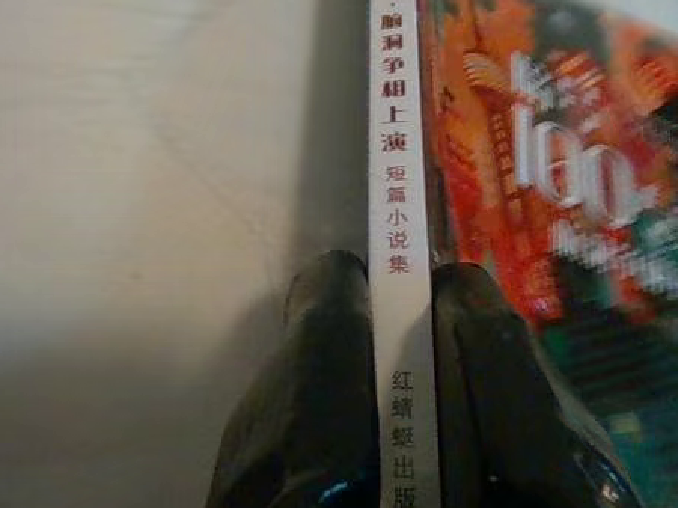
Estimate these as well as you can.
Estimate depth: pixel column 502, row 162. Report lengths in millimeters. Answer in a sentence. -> Along the camera's viewing axis, pixel column 502, row 162 is 151 millimeters out.
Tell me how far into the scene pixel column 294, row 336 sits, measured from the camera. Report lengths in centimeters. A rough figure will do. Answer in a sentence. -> The range from the camera to pixel column 294, row 336 is 7 centimeters.
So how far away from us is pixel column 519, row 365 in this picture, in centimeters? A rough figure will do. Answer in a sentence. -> The z-distance from the camera to pixel column 519, row 365 is 7 centimeters.
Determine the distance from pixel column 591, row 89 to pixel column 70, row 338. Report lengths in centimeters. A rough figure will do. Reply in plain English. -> Straight-line distance, pixel column 591, row 89 to pixel column 70, row 338: 15 centimeters.
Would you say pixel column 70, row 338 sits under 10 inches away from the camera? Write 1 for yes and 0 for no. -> 1
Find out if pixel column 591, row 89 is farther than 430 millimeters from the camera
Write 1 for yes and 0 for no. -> 0
